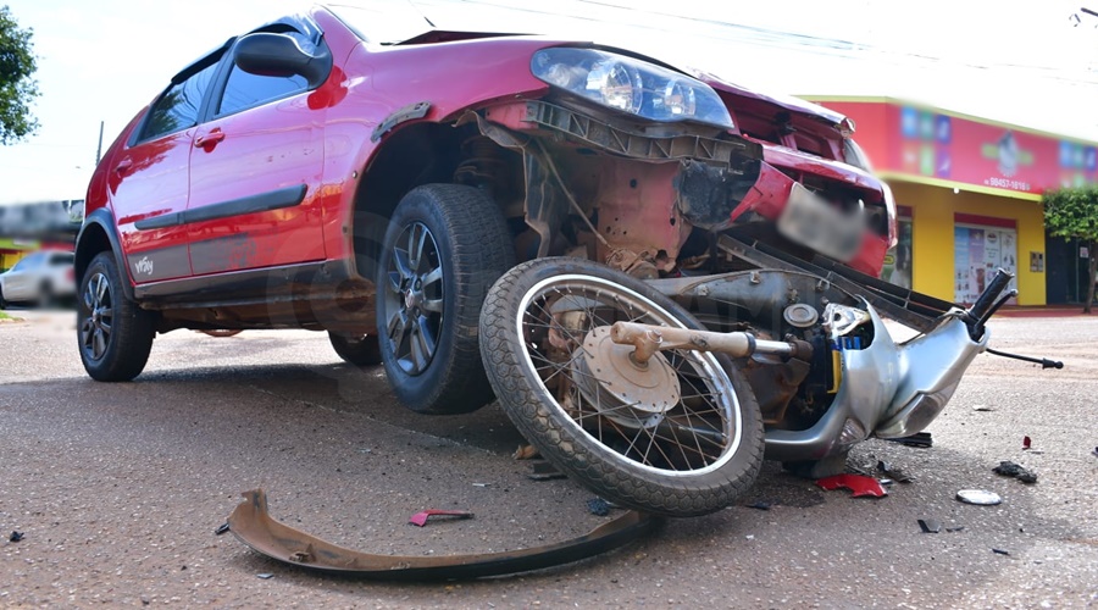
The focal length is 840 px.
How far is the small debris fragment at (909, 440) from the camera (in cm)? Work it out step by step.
Edges: (889, 439), (932, 439)
True size ≈ 16.8 cm
Apparent size = 932 - 889 = 43 px
Distance from the camera = focal length * true size / apparent size = 840 * 16.8 / 43 = 328.2 cm
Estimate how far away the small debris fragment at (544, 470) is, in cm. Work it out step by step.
Edges: (526, 475), (566, 475)
True size ≈ 13.6 cm
Apparent size = 566 - 526 = 40 px
Distance from the camera = focal length * true size / apparent size = 840 * 13.6 / 40 = 285.6 cm
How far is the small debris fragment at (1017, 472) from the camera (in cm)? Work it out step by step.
Edges: (992, 468), (1036, 482)
True size ≈ 16.8 cm
Apparent size = sqrt((1036 - 992)^2 + (482 - 468)^2) = 46 px
Distance from the camera = focal length * true size / apparent size = 840 * 16.8 / 46 = 306.8 cm
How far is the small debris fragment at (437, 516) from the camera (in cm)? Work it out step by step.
Edges: (409, 524), (472, 513)
True size ≈ 18.7 cm
Apparent size = sqrt((472 - 409)^2 + (524 - 513)^2) = 64 px
Distance from the camera = focal length * true size / apparent size = 840 * 18.7 / 64 = 245.4 cm
